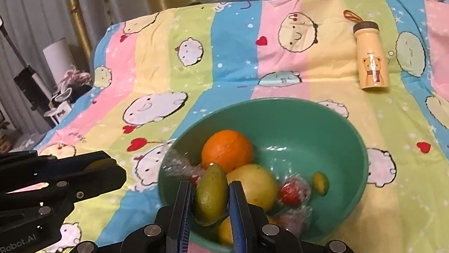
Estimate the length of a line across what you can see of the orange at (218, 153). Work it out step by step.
True size ≈ 6.4 cm
Opposite edges: (201, 161), (249, 140)
Size in the image = √((249 - 201)² + (161 - 140)²) = 52 px
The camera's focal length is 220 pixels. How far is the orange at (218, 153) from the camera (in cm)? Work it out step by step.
Depth = focal length × true size / size in the image = 220 × 6.4 / 52 = 27.1 cm
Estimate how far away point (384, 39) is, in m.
0.353
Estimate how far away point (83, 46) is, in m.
1.110
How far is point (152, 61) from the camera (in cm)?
60.8
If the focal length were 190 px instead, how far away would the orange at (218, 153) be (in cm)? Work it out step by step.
Depth = focal length × true size / size in the image = 190 × 6.4 / 52 = 23.4 cm
